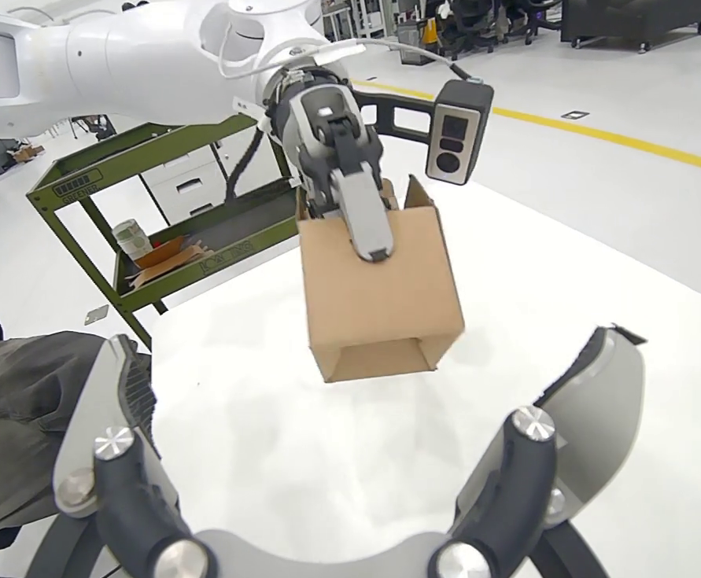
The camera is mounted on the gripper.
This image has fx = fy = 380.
How far is point (135, 495) from me, looking through this camera, in mm? A rough figure will do. Answer in JSON. Answer: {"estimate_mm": 64}
Tell me which of point (432, 287) and the green cart at (207, 270) sits nearer to the lens. Answer in JSON. Answer: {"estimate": "point (432, 287)"}
How much distance separates the camera from point (474, 538), in mm? A rough figure will do. Answer in JSON. Answer: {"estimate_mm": 59}
